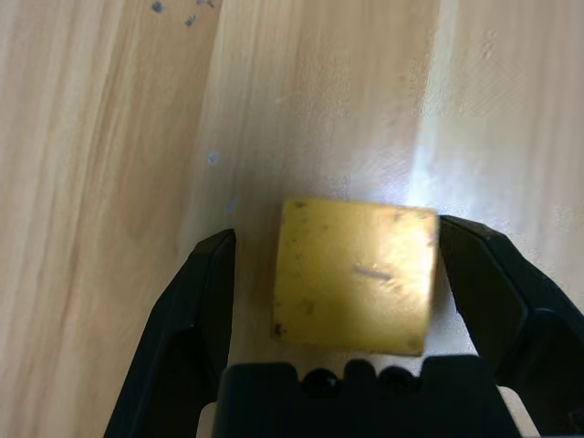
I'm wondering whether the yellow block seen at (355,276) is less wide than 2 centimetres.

No.

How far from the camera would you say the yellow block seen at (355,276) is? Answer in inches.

4.1 inches.

